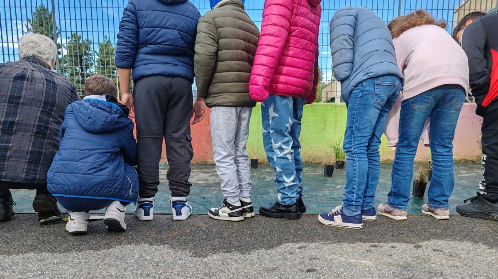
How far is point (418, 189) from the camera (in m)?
3.424
